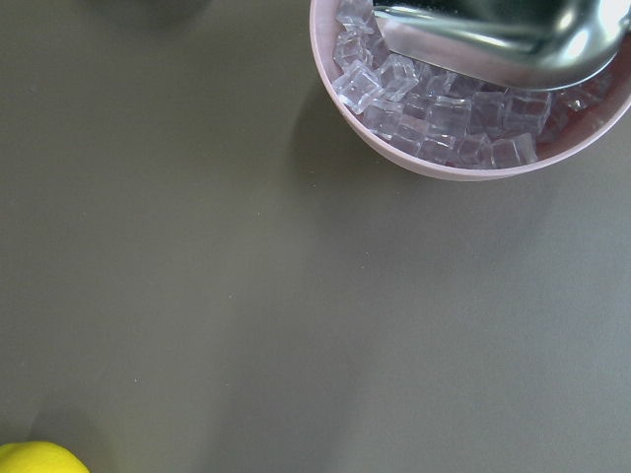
estimated depth of pixel (x=290, y=19): 384 millimeters
camera-nearest of pixel (x=282, y=249) and pixel (x=508, y=57): pixel (x=508, y=57)
farther of pixel (x=164, y=257) and pixel (x=322, y=57): pixel (x=164, y=257)
